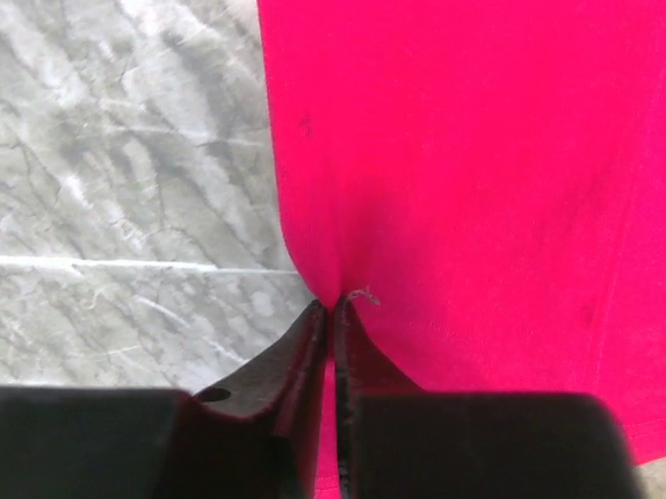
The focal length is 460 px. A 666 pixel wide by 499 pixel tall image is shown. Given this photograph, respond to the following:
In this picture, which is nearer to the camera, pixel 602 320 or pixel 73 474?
pixel 73 474

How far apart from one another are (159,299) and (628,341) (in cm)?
16.3

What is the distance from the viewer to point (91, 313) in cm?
14.8

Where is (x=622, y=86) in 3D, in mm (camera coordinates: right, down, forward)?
(76, -43, 117)

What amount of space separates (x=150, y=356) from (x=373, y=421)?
5.62 inches

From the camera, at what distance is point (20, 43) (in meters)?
0.110

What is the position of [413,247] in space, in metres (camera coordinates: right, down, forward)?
(0.025, -0.001, 0.138)

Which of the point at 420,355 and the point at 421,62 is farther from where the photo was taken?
the point at 420,355

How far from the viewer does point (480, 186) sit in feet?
0.424

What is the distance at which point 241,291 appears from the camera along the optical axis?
0.478ft

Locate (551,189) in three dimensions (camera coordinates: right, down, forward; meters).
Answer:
(0.064, -0.017, 0.130)

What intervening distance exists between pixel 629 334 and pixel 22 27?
0.667 feet

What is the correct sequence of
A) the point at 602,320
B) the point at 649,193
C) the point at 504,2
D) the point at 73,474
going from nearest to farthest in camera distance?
the point at 73,474 → the point at 504,2 → the point at 649,193 → the point at 602,320

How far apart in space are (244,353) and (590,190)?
12.2 centimetres

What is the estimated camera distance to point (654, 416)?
0.180 metres

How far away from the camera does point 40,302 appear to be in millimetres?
145

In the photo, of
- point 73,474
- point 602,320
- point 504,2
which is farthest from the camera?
point 602,320

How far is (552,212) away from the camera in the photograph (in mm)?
134

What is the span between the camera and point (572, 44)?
0.112m

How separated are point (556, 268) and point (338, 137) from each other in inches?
3.20

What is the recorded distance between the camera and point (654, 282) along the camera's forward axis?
0.485 feet

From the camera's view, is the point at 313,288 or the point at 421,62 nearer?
the point at 421,62

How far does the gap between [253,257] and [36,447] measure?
109 millimetres
